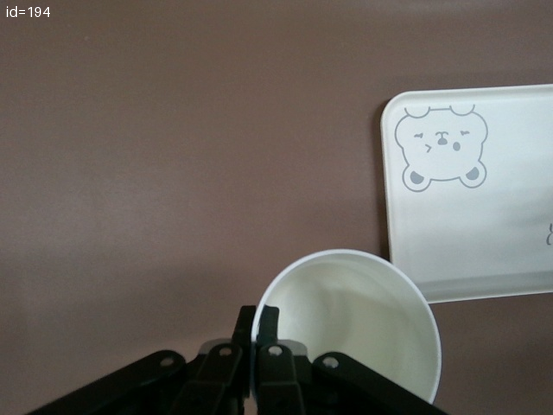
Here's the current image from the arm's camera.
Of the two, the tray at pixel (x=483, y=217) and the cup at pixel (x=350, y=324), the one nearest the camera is the cup.
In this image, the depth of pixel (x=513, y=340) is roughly 36 cm.
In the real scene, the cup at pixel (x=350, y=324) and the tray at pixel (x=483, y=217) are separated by 25 cm, point to point.
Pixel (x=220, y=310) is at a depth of 35 cm.
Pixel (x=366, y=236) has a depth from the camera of 35 cm.
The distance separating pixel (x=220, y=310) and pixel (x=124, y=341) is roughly 10 cm.
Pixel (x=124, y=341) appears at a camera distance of 34 cm.
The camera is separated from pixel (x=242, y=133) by 35 cm.
